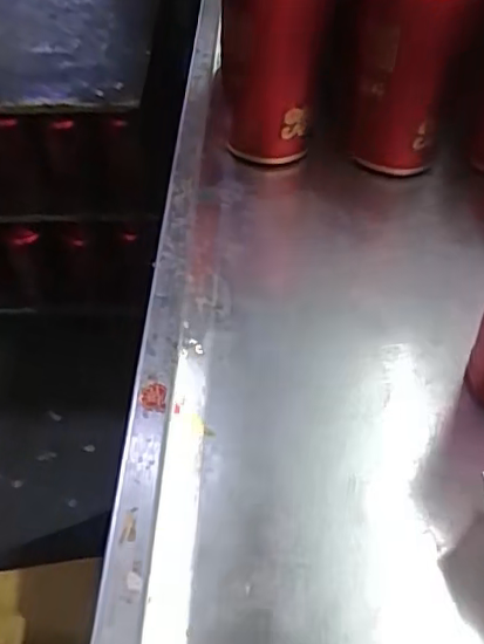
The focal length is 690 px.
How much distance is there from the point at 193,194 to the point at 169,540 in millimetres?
279

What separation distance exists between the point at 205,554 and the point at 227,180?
31.0 centimetres

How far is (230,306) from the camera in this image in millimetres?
469

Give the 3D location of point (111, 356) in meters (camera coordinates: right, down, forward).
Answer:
(-0.216, 0.057, 1.147)

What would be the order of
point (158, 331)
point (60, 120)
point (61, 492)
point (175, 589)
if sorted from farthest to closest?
point (61, 492) > point (60, 120) > point (158, 331) > point (175, 589)

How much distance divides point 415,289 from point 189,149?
23.4cm

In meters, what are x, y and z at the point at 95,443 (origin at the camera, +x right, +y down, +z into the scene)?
(-0.248, 0.205, 1.180)

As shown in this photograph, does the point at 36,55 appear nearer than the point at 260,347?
No

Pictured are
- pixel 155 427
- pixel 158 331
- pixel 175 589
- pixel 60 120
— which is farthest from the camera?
pixel 60 120

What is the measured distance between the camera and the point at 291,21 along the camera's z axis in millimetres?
550

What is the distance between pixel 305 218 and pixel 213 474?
230 mm

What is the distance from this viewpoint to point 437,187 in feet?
1.919

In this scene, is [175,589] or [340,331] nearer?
[175,589]

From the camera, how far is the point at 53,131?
1066mm

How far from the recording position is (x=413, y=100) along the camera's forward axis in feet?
1.767

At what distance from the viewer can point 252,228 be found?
0.523 m

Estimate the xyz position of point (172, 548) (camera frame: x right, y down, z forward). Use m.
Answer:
(-0.035, 0.114, 0.354)

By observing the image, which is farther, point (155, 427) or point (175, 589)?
point (155, 427)

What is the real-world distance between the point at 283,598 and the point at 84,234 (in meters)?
0.927

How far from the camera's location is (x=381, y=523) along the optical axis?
372 millimetres

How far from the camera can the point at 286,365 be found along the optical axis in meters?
0.436

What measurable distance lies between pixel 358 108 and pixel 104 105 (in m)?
0.566

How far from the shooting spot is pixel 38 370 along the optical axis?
1.184 meters
